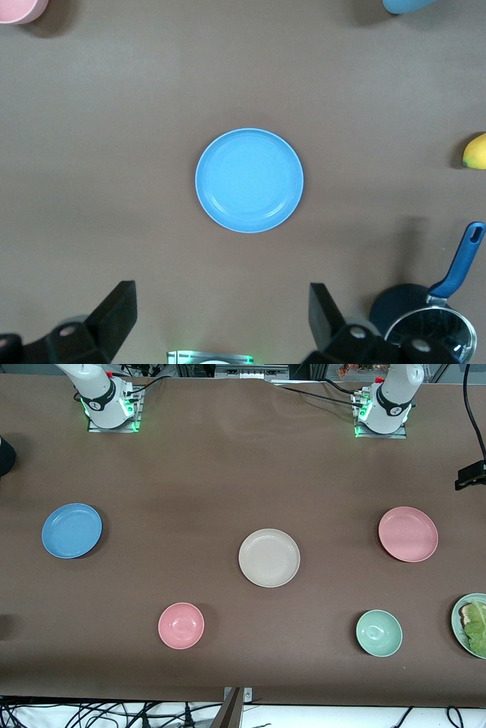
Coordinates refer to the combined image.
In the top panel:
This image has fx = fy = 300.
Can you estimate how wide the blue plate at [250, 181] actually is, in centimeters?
20.4 centimeters
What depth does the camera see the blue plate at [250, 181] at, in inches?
Depth: 22.2 inches.
